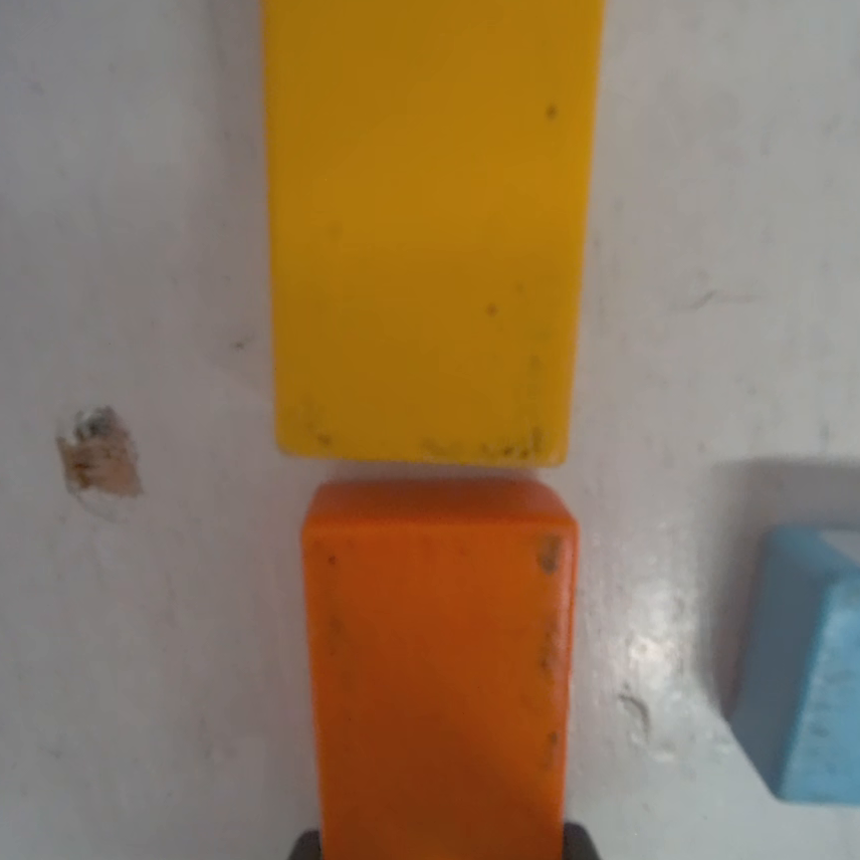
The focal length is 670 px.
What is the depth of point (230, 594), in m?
0.086
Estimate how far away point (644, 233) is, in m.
0.072
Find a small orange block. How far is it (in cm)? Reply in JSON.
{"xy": [437, 712], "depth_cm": 7.1}
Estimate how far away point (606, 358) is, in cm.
7.6
